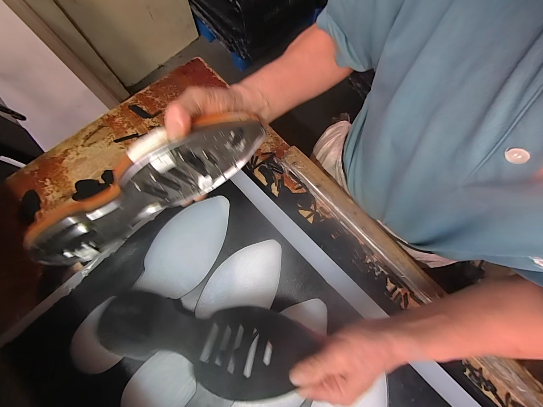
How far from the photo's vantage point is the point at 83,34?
1.123 m

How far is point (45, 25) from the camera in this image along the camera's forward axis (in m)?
0.949

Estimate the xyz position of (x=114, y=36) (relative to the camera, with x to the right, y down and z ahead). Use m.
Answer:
(-0.827, -0.883, 1.230)

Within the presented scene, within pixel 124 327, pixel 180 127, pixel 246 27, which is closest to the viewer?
pixel 180 127

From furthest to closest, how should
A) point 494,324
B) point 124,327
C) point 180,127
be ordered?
1. point 124,327
2. point 494,324
3. point 180,127

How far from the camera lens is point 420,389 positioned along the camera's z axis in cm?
31.2

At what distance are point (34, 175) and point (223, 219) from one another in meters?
0.340

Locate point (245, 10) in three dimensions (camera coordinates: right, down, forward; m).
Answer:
(-0.129, -0.944, 1.142)

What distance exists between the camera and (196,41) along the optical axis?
1562 mm

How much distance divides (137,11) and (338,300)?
1.671 metres

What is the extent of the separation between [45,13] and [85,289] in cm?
126.0

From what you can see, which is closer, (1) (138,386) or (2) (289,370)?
(2) (289,370)

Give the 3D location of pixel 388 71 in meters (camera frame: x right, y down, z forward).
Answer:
(0.121, -0.137, 0.242)

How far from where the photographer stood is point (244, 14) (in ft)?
3.788

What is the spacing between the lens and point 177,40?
1.472 metres

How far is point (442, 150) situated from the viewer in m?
0.201

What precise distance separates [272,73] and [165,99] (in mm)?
252

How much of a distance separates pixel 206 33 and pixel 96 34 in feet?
2.063

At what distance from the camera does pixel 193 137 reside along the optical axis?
234mm

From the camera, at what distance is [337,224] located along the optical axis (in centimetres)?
41.2

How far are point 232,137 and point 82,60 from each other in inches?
54.59

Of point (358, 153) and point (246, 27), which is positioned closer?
point (358, 153)

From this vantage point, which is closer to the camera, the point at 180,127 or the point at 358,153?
the point at 180,127
